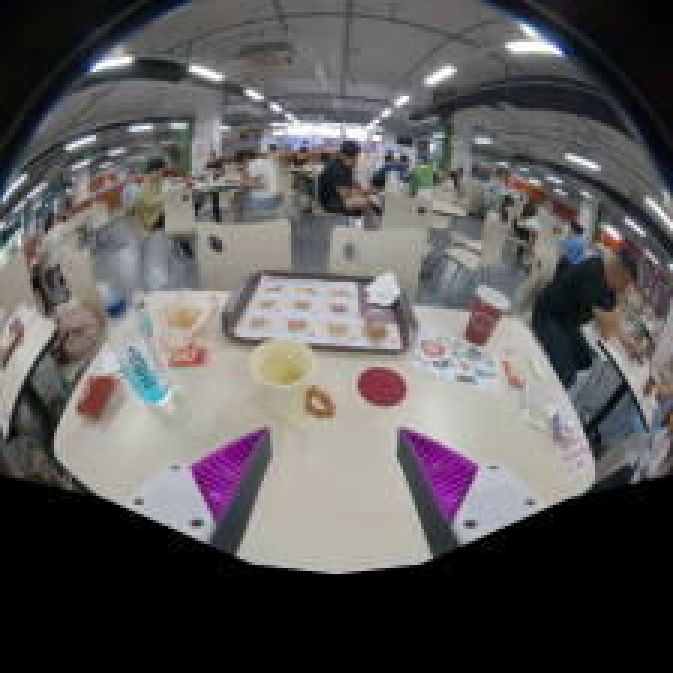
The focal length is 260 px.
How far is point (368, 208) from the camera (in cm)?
247.2
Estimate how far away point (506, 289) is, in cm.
278.3
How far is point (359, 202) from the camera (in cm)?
226.9
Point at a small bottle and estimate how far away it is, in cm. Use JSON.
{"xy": [136, 353], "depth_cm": 29.8}
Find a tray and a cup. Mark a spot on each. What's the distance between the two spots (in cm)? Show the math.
Tray: at (401, 313), depth: about 60.6 cm
Cup: at (283, 371), depth: about 41.3 cm
Gap in the image plane: about 25.9 cm
Depth gap = 60.6 - 41.3 = 19.3 cm
Total distance = sqrt(gap in the image plane^2 + depth gap^2) = sqrt(25.9^2 + 19.3^2) = 32.3 cm
